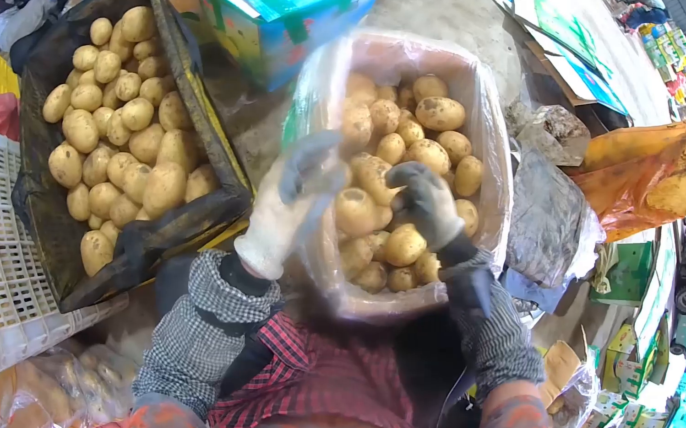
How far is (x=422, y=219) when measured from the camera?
36.7cm

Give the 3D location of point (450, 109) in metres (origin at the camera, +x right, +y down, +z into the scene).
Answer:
(0.235, -0.227, 0.556)

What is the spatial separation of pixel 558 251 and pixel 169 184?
0.86m

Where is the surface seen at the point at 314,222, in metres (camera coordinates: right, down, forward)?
(-0.025, 0.007, 0.250)

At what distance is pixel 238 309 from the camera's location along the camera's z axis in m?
0.25

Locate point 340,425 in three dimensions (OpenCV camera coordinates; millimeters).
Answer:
(-3, 242, 254)

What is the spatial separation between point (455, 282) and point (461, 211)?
9.32 inches

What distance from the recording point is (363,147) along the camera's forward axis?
1.761 feet

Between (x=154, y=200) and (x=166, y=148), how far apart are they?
0.10m

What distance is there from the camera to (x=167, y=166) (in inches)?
13.41

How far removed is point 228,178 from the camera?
0.33m

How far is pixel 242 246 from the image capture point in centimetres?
24.6

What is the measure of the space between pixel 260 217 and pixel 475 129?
486 mm

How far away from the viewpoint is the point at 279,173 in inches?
9.84

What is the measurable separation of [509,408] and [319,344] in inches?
16.41

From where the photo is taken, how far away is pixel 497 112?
490 millimetres

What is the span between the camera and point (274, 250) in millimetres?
241
